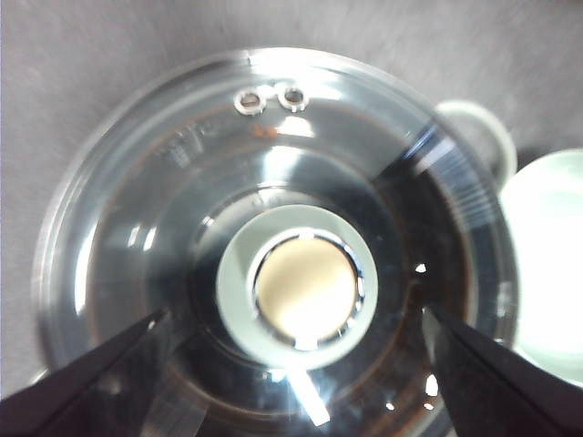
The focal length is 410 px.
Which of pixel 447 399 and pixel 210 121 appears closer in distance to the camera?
pixel 447 399

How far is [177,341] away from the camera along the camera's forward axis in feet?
0.932

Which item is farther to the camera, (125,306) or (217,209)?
(217,209)

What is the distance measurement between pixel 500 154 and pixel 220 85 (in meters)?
0.172

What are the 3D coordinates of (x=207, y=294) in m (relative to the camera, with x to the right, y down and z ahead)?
(-0.070, 0.056, 0.301)

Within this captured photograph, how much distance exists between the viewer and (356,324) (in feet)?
0.584

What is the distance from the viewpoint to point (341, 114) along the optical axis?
0.767 ft

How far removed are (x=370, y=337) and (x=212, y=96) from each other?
20.3 centimetres

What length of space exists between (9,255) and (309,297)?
0.967ft

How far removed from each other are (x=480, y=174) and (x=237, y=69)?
14.1 cm

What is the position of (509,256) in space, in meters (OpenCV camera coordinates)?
(0.111, 0.021, 0.223)

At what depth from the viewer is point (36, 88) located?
347 millimetres

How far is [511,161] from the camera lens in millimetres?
253

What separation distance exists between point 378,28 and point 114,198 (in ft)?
0.956

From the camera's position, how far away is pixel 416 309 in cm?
30.0

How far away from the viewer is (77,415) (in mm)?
79

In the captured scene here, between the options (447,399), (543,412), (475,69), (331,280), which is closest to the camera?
(543,412)

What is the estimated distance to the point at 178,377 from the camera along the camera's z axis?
0.890ft

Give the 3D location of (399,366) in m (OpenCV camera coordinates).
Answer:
(0.065, 0.101, 0.282)

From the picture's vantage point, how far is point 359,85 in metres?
0.222

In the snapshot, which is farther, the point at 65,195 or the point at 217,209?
the point at 217,209

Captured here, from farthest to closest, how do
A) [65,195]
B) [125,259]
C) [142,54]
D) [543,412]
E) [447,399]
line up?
[142,54]
[125,259]
[65,195]
[447,399]
[543,412]

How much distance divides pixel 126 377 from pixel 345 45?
355 mm
